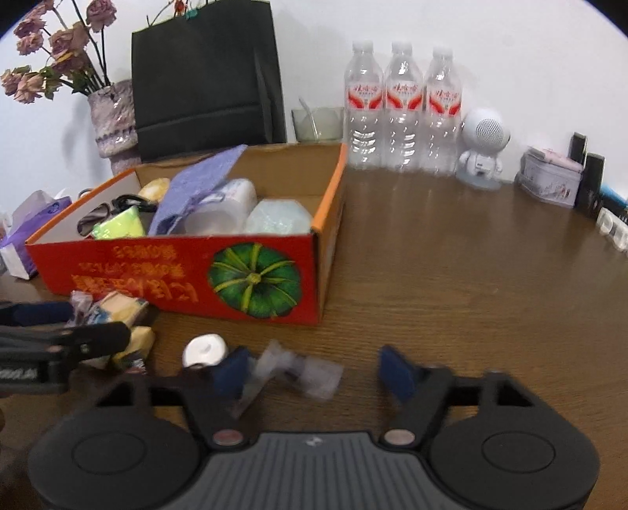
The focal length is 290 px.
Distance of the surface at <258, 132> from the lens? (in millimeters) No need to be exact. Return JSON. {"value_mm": 384}
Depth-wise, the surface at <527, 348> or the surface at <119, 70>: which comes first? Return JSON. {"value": "surface at <527, 348>"}
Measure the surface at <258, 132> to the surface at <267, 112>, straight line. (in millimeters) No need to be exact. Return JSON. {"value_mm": 35}
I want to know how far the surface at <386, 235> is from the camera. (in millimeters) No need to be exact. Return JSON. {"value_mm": 283}
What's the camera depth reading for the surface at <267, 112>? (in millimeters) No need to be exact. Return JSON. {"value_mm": 374}
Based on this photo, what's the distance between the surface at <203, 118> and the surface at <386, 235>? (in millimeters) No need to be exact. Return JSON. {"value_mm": 340}
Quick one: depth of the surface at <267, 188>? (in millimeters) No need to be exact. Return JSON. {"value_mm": 368}
